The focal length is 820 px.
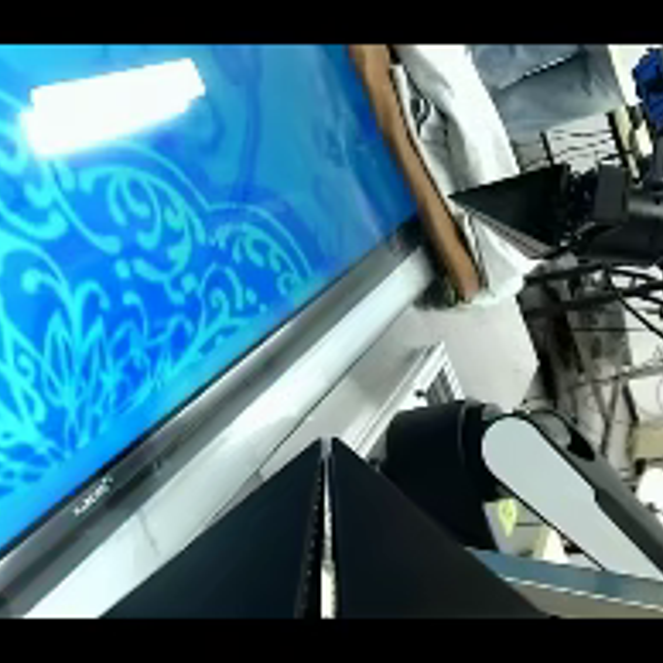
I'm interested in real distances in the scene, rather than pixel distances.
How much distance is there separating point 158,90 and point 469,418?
35.7 cm

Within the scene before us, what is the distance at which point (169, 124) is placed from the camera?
0.59 m

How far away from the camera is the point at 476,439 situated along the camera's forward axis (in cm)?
67.5

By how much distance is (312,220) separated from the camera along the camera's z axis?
2.430ft

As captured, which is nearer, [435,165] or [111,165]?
[111,165]

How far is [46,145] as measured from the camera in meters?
0.48

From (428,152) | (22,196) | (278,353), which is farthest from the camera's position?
(428,152)

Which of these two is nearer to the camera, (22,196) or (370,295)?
(22,196)

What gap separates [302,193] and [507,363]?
1.628ft

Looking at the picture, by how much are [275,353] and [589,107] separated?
64.23 inches

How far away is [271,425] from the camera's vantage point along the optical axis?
60.5 centimetres

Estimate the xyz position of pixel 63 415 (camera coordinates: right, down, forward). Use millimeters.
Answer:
(-149, 47, 454)

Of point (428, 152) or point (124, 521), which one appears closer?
point (124, 521)

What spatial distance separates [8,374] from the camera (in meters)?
0.43

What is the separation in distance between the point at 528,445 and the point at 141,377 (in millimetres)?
307

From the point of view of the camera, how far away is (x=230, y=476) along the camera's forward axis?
1.811ft

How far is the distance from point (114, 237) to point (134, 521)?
0.18 metres

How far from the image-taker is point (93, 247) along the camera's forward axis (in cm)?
50.1

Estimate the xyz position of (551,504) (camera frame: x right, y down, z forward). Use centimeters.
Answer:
(17.3, 13.6, 64.4)

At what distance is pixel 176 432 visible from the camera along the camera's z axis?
52.7 centimetres

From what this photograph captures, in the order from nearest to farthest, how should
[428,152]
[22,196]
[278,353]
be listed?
[22,196]
[278,353]
[428,152]

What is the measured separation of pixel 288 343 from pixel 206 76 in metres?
0.22

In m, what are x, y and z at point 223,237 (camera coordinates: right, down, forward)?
(-0.081, -0.071, 0.620)
